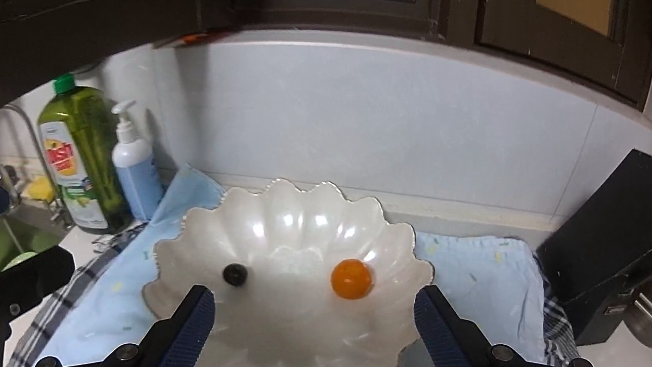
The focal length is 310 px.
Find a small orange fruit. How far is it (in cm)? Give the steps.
Pixel: (350, 279)
Edges: (330, 279), (372, 279)
Size in the image = 372 - 330 = 42 px
Physical size ≈ 4.4 cm
Depth = focal length × physical size / size in the image = 310 × 4.4 / 42 = 32.5 cm
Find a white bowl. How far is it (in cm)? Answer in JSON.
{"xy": [286, 340], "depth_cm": 28.9}
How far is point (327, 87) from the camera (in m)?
0.336
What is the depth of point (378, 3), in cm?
38.4
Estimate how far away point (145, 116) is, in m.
0.396
